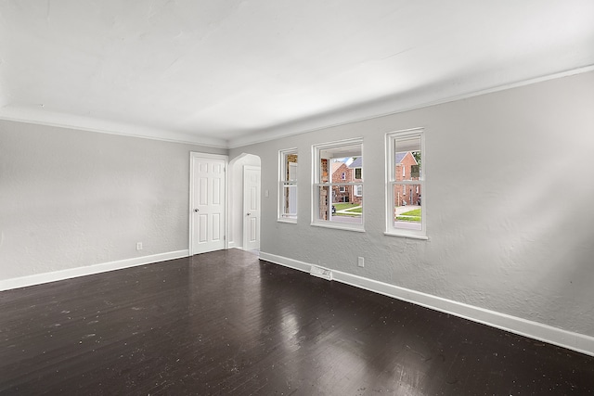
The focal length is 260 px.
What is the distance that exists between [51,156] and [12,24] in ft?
9.16

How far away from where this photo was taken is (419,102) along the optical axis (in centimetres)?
308

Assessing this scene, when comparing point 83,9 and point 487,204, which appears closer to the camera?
point 83,9

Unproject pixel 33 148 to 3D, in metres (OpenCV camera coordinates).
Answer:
(-3.82, -0.71, 3.78)

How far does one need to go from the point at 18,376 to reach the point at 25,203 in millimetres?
2894

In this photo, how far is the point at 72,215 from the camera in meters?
4.11

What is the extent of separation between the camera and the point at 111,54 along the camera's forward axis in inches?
87.2

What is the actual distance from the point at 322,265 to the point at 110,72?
3590mm

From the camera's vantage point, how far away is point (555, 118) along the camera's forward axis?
2.33 metres

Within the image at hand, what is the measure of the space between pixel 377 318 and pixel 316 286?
3.64 feet

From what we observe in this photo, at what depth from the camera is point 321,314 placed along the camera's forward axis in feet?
9.34

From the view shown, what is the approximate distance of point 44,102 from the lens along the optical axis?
3.40 metres

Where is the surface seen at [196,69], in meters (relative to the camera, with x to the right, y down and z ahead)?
(-0.97, -1.24, 2.50)

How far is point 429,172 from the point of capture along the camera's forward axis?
3055 millimetres

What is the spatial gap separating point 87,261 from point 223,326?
3149 mm

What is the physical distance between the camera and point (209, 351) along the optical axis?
2211 mm

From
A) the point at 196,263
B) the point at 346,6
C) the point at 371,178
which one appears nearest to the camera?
the point at 346,6

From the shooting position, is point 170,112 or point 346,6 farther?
point 170,112

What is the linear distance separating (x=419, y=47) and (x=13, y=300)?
525 cm

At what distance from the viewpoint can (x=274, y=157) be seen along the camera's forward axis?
4.99 metres

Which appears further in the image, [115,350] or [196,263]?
[196,263]

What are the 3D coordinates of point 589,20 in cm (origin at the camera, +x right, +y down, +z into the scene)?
(198, -120, 176)

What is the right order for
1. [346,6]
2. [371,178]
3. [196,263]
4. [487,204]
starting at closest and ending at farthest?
[346,6]
[487,204]
[371,178]
[196,263]
